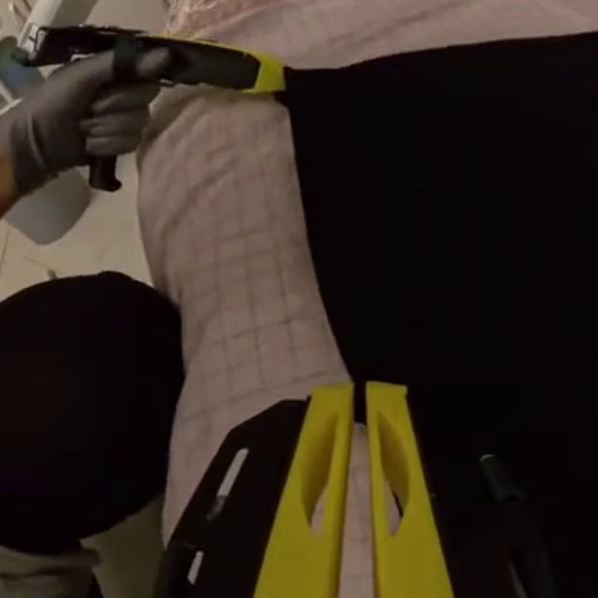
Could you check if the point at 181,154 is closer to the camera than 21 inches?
Yep.
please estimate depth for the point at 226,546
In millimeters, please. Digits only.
69
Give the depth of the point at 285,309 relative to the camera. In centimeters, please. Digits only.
27.1
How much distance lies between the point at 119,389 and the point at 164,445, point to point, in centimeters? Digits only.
4.9
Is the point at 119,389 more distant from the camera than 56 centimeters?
Nope.
